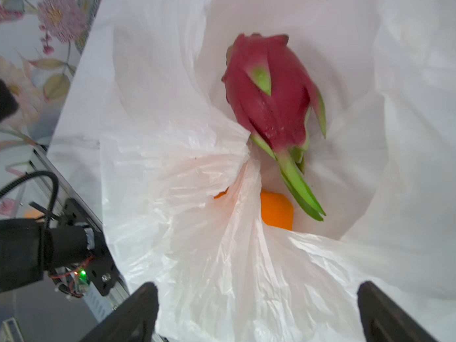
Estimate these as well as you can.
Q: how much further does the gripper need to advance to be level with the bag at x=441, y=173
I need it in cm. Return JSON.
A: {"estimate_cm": 11.3}
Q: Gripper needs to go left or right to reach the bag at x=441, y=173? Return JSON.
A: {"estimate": "right"}
